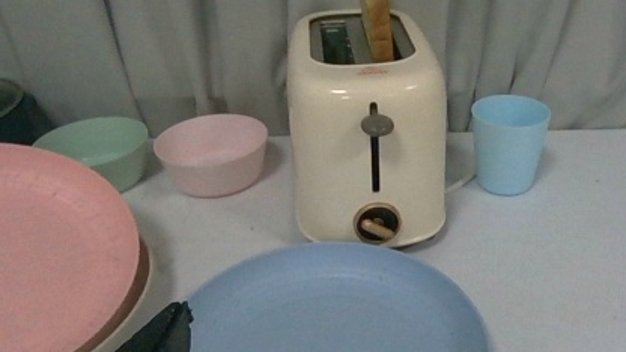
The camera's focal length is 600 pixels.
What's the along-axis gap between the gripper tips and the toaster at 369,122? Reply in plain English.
Only counting the approach direction, the toaster at 369,122 is forward of the fingertip plane by 33.1 cm.
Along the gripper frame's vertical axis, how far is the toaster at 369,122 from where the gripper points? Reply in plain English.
In the end effector's frame, the vertical correction needed to align with the toaster at 369,122 is 12.3 cm down.
